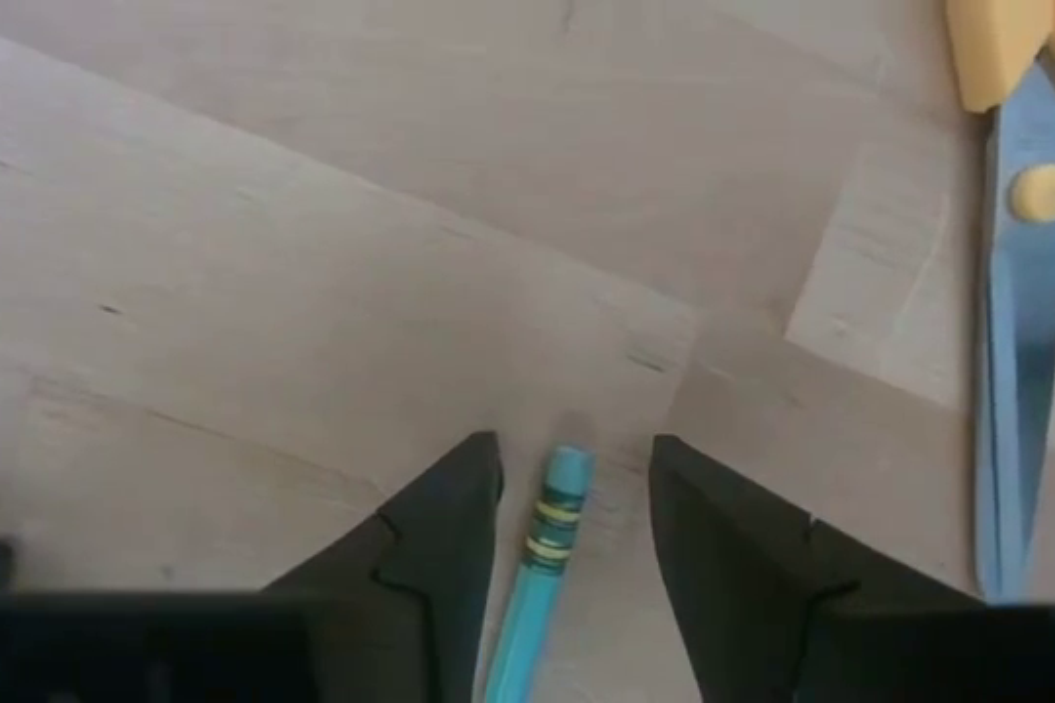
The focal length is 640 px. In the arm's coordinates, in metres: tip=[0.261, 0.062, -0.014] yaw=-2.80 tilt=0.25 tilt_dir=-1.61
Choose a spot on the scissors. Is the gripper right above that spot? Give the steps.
Scissors: pixel (1036, 47)
Where the gripper would land: (580, 463)
Gap right in the image ≈ 0.075 m
Gap up in the image ≈ 0.070 m
Image right, in the arm's axes = (cos(yaw), sin(yaw)) = (cos(-2.80), sin(-2.80)) = (-0.942, -0.335)
Image up, in the arm's axes = (-sin(yaw), cos(yaw)) = (0.335, -0.942)
Move = gap right · image right + gap up · image up = 0.075 · (-0.942, -0.335) + 0.070 · (0.335, -0.942) = (-0.047, -0.091) m
New position = tip + move = (0.261, 0.062) + (-0.047, -0.091) = (0.214, -0.029) m
Length of the move = √((-0.047)² + (-0.091)²) = 0.102 m
Lined up (within 0.02 m)? 0.102 ≥ 0.02, so no
